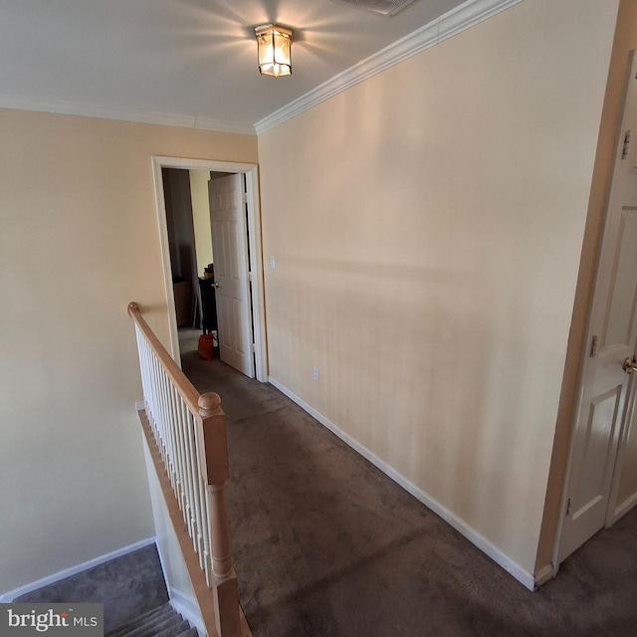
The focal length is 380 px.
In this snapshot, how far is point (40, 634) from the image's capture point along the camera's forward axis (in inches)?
79.5

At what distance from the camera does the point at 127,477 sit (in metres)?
3.15

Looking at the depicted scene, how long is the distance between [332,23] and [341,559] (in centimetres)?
249

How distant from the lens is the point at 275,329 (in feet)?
11.9

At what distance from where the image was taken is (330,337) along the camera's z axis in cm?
278

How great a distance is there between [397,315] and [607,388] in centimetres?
101

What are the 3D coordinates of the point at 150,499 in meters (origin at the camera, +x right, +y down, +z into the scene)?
(-1.43, 1.54, 3.22)

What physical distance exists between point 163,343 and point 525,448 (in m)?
2.73

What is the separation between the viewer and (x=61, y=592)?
289cm

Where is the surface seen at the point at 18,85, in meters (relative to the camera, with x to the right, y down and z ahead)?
(-1.83, -1.42, 2.31)

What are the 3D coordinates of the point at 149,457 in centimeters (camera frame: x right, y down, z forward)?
(-116, 96, 260)

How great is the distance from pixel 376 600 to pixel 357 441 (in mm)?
1093

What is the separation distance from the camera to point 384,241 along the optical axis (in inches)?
85.7

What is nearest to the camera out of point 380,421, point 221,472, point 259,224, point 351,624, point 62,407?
point 221,472

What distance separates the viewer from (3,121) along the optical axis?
8.05ft

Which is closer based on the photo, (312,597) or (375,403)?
(312,597)

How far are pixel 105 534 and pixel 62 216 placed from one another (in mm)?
2546

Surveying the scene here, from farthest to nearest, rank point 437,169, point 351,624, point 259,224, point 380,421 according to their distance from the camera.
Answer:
point 259,224, point 380,421, point 437,169, point 351,624

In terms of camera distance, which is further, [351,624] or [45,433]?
[45,433]

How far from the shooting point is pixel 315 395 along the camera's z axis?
123 inches

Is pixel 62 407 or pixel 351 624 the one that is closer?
pixel 351 624

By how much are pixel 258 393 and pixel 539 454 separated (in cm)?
257

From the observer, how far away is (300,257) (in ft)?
9.98
